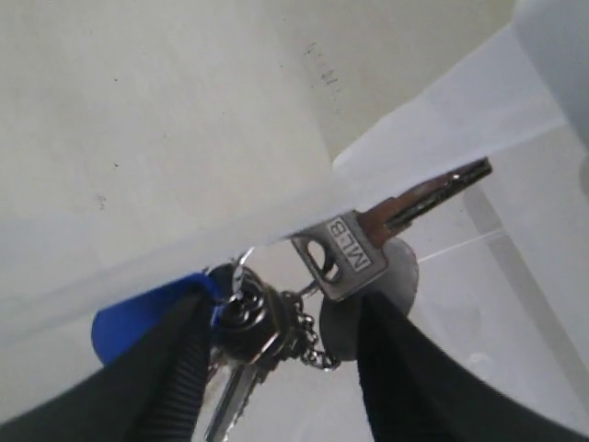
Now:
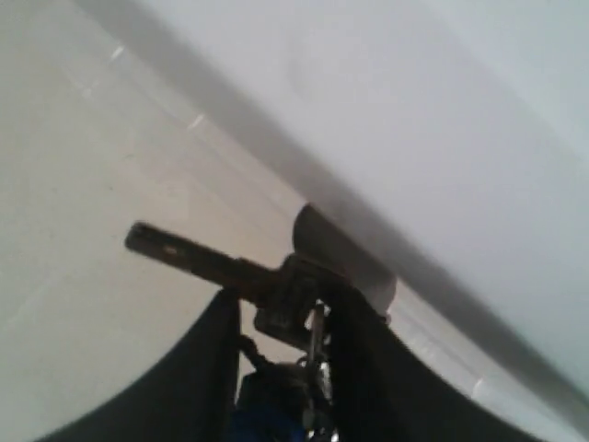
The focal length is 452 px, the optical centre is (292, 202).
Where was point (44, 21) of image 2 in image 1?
[295, 84]
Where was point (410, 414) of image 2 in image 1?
on the gripper
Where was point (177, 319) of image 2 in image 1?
[302, 375]
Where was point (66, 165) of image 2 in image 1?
[266, 204]
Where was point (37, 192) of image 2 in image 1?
[235, 218]
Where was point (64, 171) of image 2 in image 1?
[263, 209]
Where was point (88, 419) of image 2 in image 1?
on the gripper
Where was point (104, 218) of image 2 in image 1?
[278, 260]
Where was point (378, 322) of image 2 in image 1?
on the gripper
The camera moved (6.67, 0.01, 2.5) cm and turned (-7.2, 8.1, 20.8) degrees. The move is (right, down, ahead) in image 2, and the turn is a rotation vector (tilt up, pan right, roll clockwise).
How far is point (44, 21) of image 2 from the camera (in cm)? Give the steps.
Same point in image 1: (295, 84)
Lens distortion: small
Without the rotation = (295, 84) rotated by (7.2, -8.1, -20.8) degrees = (175, 39)
Disparity in x = 175 − 44 = 131 px
Pixels from centre = 175 − 292 = -117 px
Depth = (focal length × move right − pixels from centre × move ahead) ÷ disparity = (452 × 6.67 − (-117) × 2.5) ÷ 131 = (3014.84 − (-292.5)) ÷ 131 = 3307.34 ÷ 131 = 25.2 cm
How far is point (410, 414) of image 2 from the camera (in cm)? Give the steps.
Same point in image 1: it moves with the camera, so can't triangulate
Depth ≈ 6.6 cm
